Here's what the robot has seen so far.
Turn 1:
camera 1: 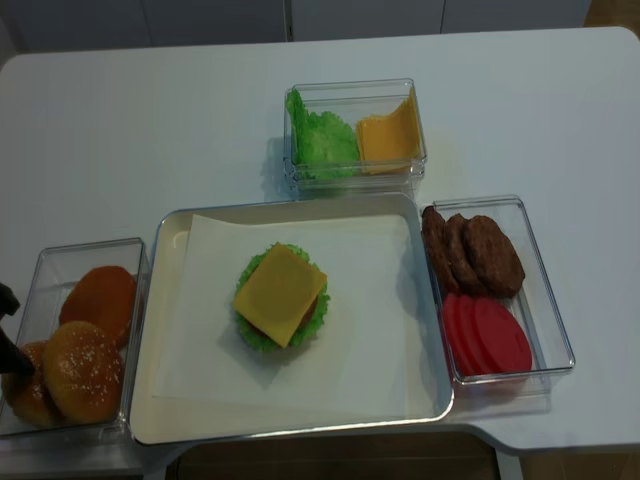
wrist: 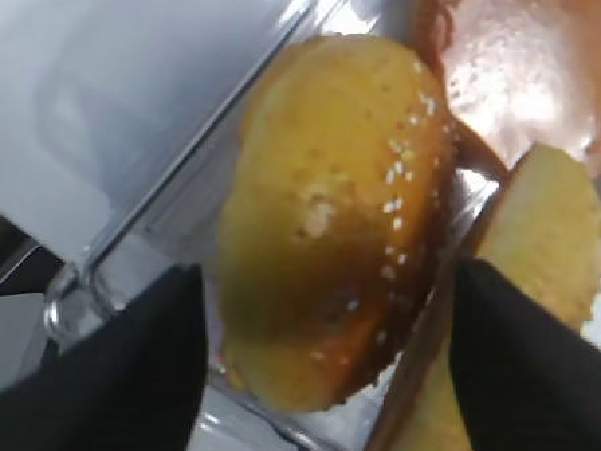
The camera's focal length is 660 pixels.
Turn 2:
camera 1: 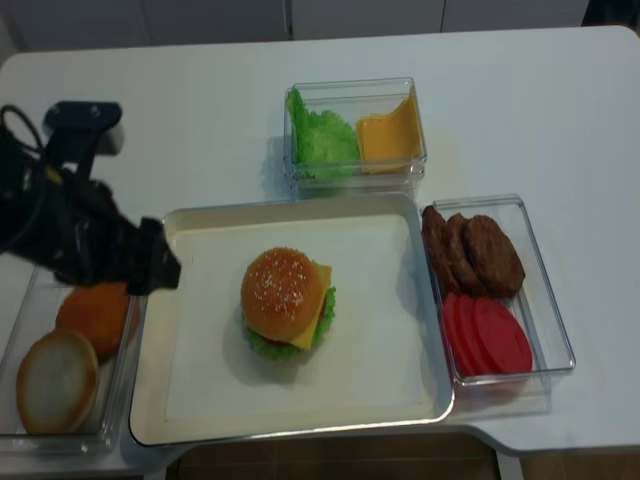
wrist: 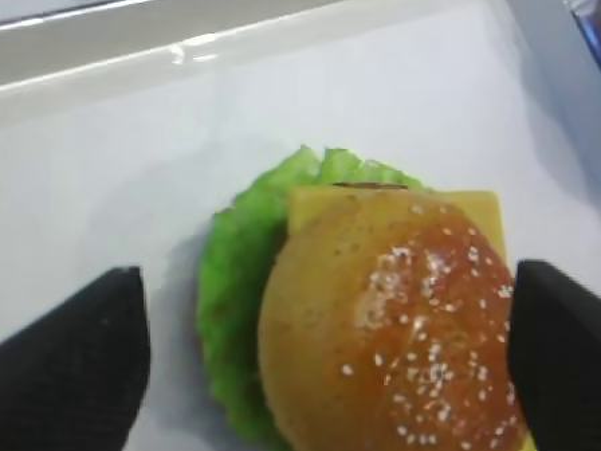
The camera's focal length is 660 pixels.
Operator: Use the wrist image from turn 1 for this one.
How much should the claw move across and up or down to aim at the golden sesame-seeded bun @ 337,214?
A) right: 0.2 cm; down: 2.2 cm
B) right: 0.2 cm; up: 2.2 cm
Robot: B) right: 0.2 cm; up: 2.2 cm
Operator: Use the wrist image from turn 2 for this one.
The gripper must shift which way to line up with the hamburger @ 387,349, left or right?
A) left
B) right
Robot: B) right
